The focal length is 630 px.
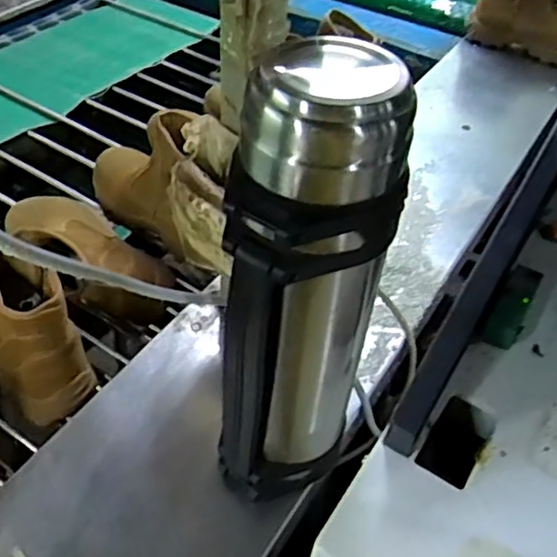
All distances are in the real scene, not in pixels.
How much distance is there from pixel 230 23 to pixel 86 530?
45.9cm

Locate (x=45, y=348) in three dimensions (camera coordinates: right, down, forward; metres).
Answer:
(-0.225, 0.067, 0.600)

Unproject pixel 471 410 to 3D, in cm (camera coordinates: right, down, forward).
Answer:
(16.4, 11.2, 55.0)

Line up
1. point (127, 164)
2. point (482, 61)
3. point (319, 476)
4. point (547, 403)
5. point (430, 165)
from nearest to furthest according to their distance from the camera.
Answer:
1. point (547, 403)
2. point (319, 476)
3. point (127, 164)
4. point (430, 165)
5. point (482, 61)

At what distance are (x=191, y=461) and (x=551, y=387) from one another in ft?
1.084

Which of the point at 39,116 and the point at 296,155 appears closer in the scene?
the point at 296,155

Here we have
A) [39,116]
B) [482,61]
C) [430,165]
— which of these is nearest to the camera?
[430,165]

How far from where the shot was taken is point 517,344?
0.555 meters

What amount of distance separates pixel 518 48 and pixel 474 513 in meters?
1.106

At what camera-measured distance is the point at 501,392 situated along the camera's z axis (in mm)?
525

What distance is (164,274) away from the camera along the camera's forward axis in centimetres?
77.7

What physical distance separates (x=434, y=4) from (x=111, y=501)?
139.5cm

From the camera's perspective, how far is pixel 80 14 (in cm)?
138.4

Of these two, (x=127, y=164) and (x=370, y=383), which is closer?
(x=370, y=383)

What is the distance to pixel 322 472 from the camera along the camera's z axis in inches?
24.32

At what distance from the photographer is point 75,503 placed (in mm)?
581

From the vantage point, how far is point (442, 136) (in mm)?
1012

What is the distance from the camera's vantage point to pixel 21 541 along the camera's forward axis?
21.63 inches

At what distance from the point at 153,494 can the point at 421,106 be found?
32.09 inches

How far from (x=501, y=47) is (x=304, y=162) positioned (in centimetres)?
112.6

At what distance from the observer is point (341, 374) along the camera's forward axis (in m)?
0.535

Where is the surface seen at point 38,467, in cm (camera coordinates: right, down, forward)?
(-23.2, 18.2, 60.3)

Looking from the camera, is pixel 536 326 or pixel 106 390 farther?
pixel 106 390
